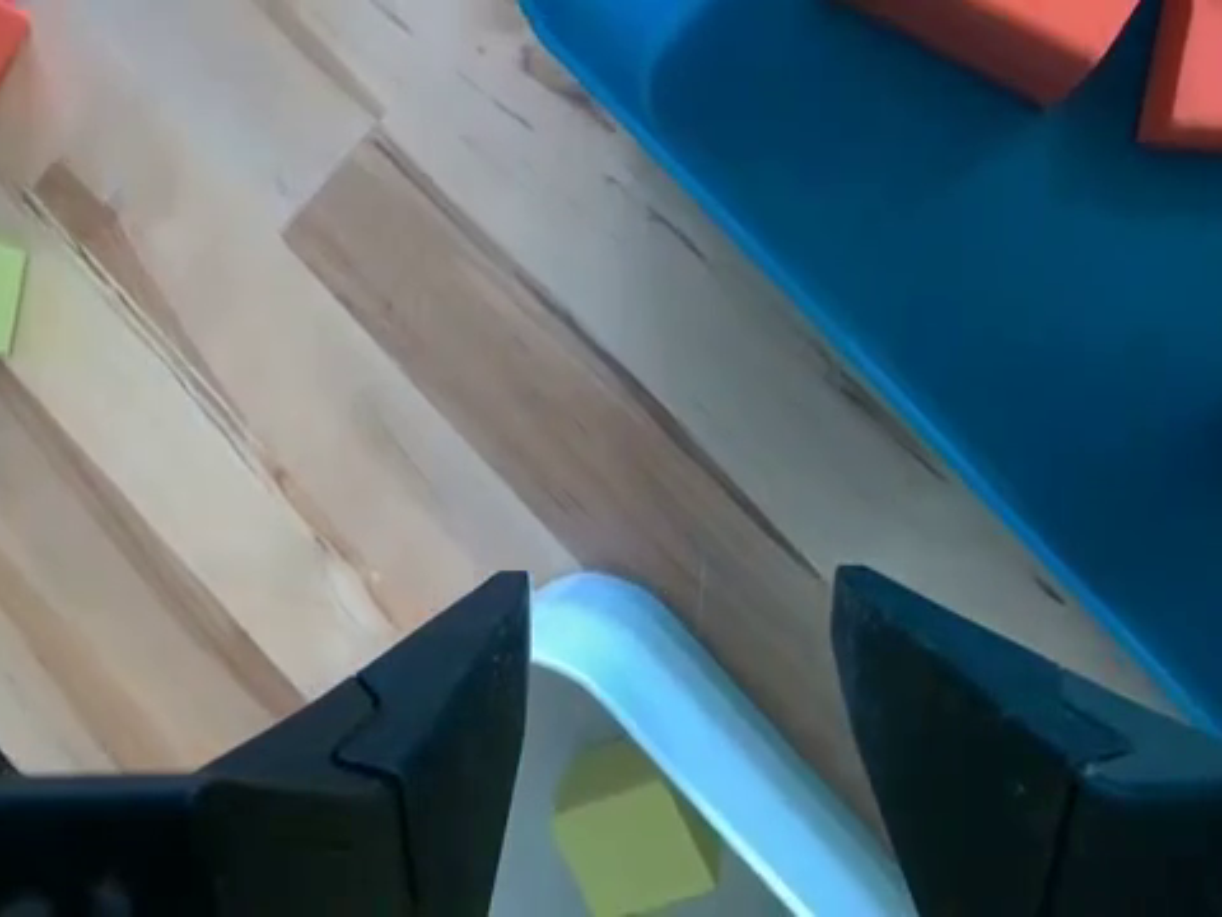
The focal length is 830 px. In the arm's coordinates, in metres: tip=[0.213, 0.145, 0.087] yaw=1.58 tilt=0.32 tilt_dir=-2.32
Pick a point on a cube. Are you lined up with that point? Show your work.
Cube: at (1034, 42)
Where the gripper would land: (750, 480)
Gap right in the image ≈ 0.053 m
Gap up in the image ≈ 0.091 m
Image right, in the arm's axes = (cos(yaw), sin(yaw)) = (cos(1.58), sin(1.58)) = (-0.009, 1.000)
Image up, in the arm's axes = (-sin(yaw), cos(yaw)) = (-1.000, -0.009)
Move = gap right * image right + gap up * image up = 0.053 * (-0.009, 1.000) + 0.091 * (-1.000, -0.009) = (-0.091, 0.052) m
Target = tip + move = (0.213, 0.145) + (-0.091, 0.052) = (0.122, 0.197) m
Length of the move = sqrt((-0.091)^2 + 0.052^2) = 0.105 m
Lined up (within 0.02 m)? 0.105 >= 0.02, so no
